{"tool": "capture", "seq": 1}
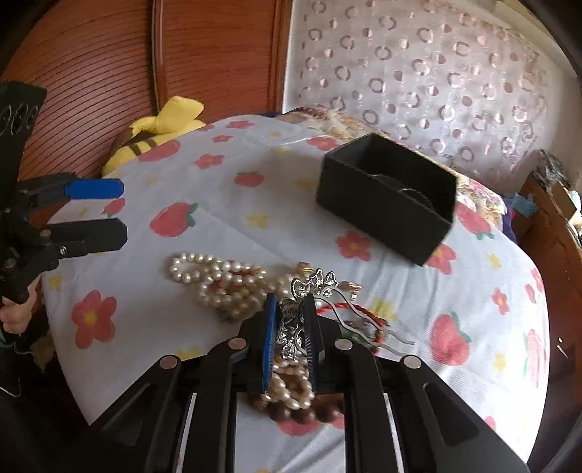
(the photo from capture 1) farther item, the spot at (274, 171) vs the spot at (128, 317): The spot at (274, 171).
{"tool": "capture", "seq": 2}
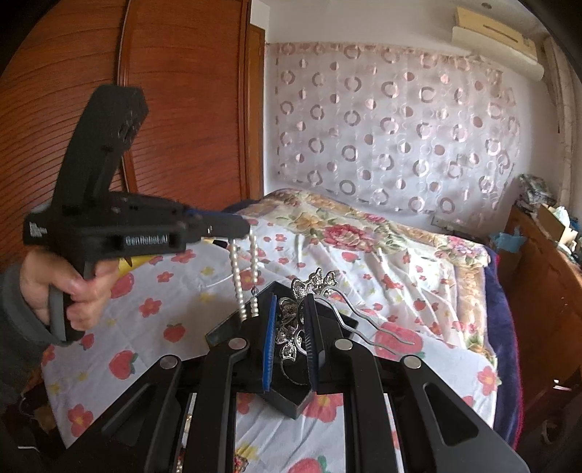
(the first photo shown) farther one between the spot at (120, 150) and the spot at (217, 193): The spot at (120, 150).
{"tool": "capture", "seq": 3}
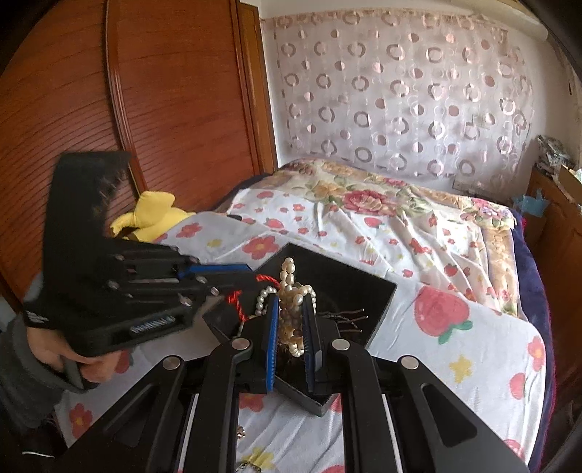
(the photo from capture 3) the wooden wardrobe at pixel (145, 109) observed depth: 60.5 cm.
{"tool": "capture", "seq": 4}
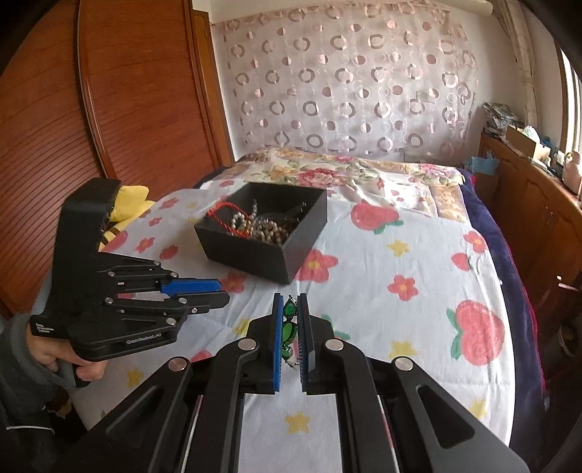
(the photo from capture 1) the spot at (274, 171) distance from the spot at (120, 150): 49.6 cm.
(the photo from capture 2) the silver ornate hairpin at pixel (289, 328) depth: 12.2 cm.
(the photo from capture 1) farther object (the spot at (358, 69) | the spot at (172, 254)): The spot at (358, 69).
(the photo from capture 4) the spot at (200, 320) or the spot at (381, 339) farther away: The spot at (200, 320).
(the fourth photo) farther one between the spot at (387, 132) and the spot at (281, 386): The spot at (387, 132).
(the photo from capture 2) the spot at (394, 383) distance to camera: 6.1 cm.
